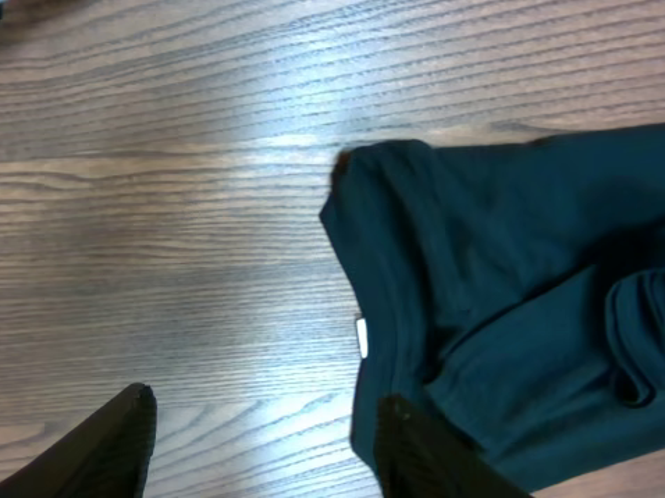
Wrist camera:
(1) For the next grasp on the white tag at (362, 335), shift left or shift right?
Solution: right
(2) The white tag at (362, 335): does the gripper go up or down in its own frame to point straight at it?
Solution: down
